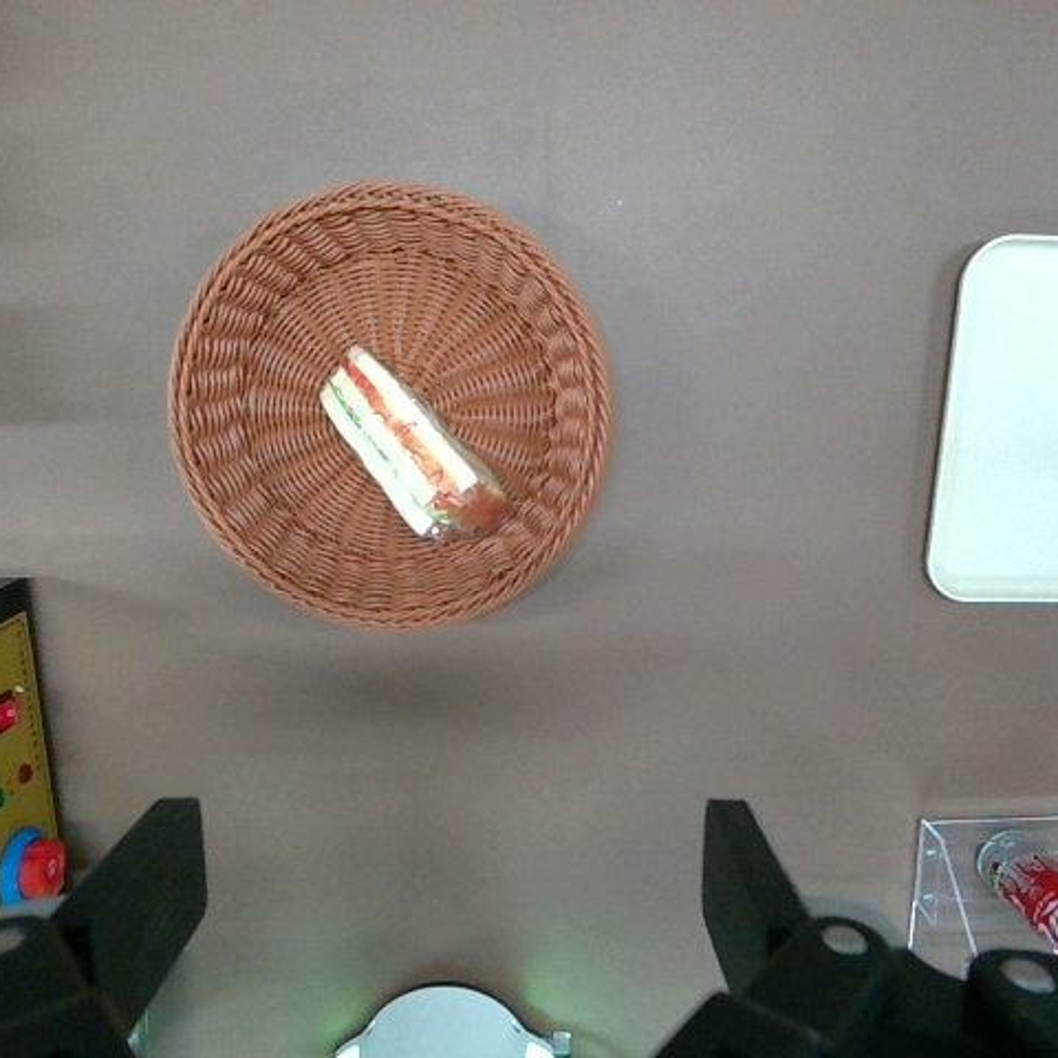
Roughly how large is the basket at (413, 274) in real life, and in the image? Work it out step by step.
Real size: about 29.2 cm
Opposite edges: (390, 184), (390, 627)
Size in the image = 627 - 184 = 443 px
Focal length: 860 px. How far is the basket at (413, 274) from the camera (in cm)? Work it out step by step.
Depth = focal length * real size / size in the image = 860 * 29.2 / 443 = 56.7 cm
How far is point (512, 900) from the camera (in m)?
0.704
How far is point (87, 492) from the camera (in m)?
0.628
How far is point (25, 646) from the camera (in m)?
0.629
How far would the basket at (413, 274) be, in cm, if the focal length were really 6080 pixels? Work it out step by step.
Depth = focal length * real size / size in the image = 6080 * 29.2 / 443 = 400.8 cm
